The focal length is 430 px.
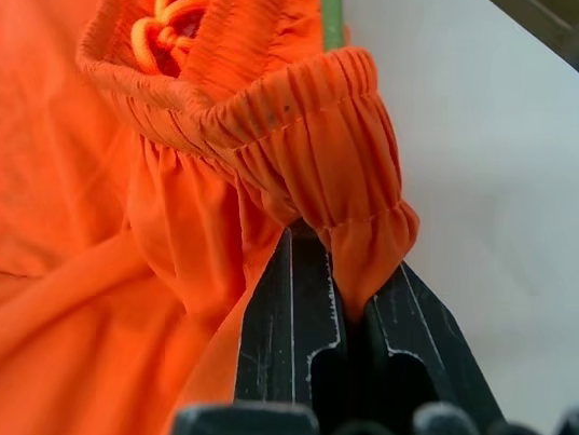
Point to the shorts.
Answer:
(120, 221)

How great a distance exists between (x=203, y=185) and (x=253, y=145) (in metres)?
0.049

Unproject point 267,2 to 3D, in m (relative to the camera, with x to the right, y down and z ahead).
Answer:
(-0.006, -0.059, 0.114)

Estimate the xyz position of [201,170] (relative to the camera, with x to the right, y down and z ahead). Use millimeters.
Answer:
(-23, -12, 110)

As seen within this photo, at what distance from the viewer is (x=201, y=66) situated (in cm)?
11.5

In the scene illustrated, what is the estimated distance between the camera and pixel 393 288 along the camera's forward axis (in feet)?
0.209

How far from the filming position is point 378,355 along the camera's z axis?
0.194ft

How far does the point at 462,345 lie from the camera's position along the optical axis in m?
0.060

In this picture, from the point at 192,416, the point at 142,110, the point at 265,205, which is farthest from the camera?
the point at 142,110

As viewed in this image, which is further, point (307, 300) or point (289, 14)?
point (289, 14)

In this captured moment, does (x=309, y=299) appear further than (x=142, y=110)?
No

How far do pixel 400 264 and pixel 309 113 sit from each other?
0.088ft

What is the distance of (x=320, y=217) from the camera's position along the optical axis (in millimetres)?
65

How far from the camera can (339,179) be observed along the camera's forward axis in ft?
0.202

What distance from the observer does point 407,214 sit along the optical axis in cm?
6.5

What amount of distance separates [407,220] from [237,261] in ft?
0.180

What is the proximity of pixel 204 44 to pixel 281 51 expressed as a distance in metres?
0.022

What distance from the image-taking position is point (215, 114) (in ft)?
0.209
